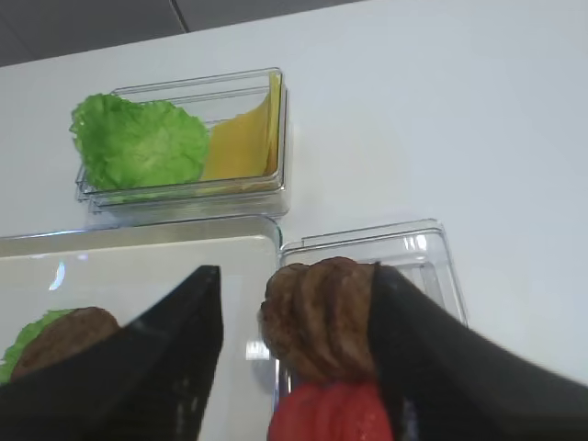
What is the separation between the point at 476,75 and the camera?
0.486 m

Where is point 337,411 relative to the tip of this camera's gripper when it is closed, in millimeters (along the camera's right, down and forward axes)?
(28, 107, 189)

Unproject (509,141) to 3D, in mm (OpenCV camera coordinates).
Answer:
(206, -63, 437)

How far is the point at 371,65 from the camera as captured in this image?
1.719 ft

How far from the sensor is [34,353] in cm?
36.7

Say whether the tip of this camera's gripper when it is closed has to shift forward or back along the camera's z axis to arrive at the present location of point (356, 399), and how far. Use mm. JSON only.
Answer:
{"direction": "forward", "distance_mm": 194}

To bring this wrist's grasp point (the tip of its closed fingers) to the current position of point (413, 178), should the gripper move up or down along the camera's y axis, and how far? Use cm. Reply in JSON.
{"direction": "up", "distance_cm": 6.0}

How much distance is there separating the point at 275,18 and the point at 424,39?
7.93 inches

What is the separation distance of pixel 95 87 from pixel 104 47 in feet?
0.462

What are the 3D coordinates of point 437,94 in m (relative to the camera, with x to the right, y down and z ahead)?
(0.151, -0.121, 0.483)

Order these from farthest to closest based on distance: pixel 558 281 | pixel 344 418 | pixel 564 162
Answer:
pixel 564 162
pixel 558 281
pixel 344 418

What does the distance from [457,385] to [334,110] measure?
1.499 feet

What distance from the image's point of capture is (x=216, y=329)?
0.114 metres

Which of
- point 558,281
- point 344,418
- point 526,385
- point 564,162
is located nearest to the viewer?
point 526,385

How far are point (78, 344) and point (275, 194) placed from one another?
0.205 meters

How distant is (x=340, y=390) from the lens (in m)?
0.318

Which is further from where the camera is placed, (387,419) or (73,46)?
(73,46)

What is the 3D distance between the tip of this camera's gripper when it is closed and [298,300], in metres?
0.211

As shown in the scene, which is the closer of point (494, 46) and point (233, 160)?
point (233, 160)

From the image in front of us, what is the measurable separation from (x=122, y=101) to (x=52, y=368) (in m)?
0.451

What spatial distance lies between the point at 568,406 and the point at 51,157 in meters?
0.600

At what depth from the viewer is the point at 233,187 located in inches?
16.23

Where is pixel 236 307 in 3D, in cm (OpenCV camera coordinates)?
(-5.4, 9.0, 40.2)

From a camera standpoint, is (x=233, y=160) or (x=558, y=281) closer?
(x=558, y=281)

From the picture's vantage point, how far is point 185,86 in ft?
1.848

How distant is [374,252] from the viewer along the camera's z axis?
397 millimetres

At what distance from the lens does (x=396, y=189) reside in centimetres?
43.3
